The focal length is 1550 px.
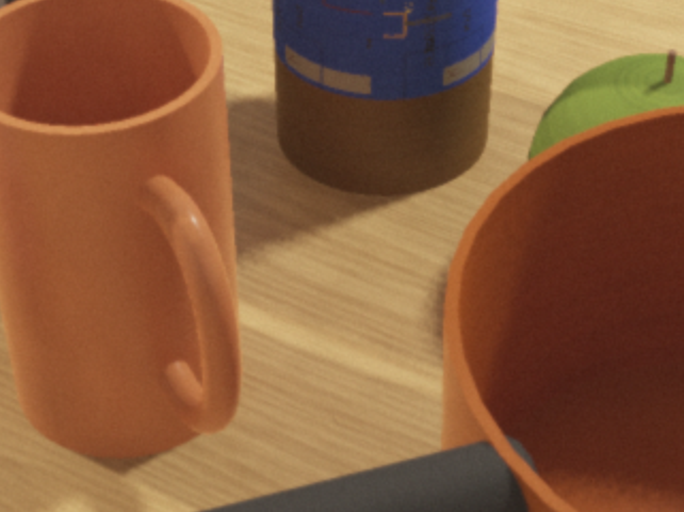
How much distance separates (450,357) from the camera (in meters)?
0.338

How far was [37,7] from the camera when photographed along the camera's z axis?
1.357ft

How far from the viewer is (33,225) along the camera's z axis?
38.9 cm

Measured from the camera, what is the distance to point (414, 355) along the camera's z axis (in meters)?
0.474

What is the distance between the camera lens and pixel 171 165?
384 millimetres
